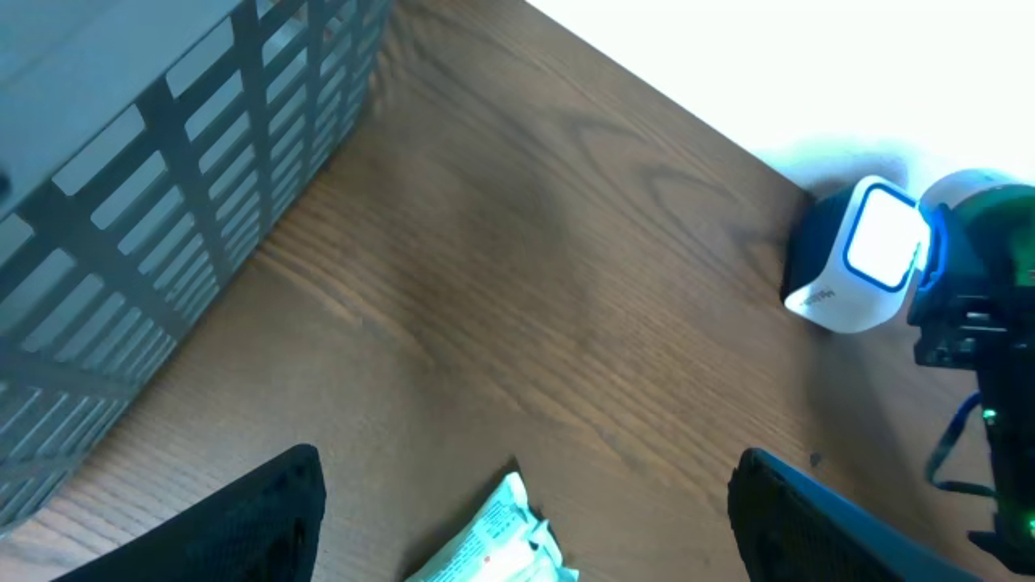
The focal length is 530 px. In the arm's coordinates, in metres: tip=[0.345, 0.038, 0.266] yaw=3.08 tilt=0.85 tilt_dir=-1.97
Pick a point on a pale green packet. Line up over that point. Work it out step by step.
Pale green packet: at (505, 550)
Where the gripper would land: (368, 472)
Error right in the picture ≈ 0.085 m
Error up in the picture ≈ -0.046 m
Picture right, in the arm's axes = (cos(yaw), sin(yaw)) = (cos(3.08), sin(3.08)) = (-0.998, 0.062)
Picture up, in the arm's axes = (-sin(yaw), cos(yaw)) = (-0.062, -0.998)
Move = error right × picture right + error up × picture up = 0.085 × (-0.998, 0.062) + (-0.046) × (-0.062, -0.998) = (-0.082, 0.051) m
Target = tip + move = (0.345, 0.038) + (-0.082, 0.051) = (0.263, 0.089) m
Length of the move = √((-0.082)² + 0.051²) = 0.097 m
Lined up before moving (within 0.02 m)? 0.097 ≥ 0.02, so no
